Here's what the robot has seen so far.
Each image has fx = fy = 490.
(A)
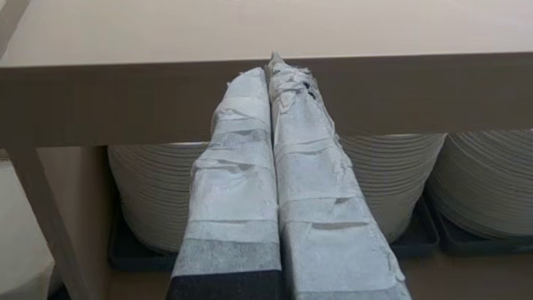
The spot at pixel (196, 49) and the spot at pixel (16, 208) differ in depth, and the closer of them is the spot at pixel (196, 49).
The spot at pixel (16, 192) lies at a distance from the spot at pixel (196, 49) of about 21.2 in.
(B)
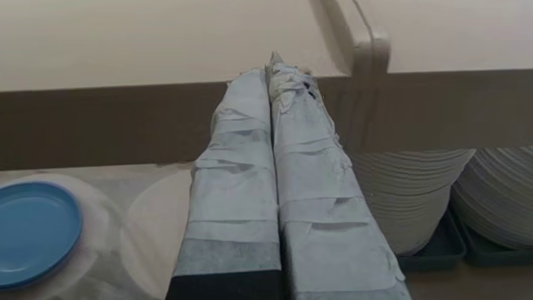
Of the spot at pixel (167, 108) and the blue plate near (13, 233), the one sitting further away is the blue plate near (13, 233).
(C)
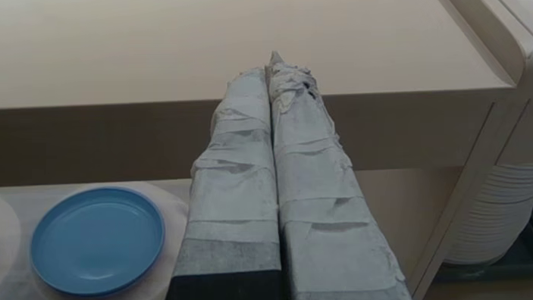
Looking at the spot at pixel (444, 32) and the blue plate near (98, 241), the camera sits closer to the spot at pixel (444, 32).
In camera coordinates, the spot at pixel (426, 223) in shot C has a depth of 21.5 in.
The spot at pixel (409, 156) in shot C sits 17.1 in from the camera.
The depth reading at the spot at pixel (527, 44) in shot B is 16.8 in.
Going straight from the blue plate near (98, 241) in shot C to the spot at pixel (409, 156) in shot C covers 19.5 in.
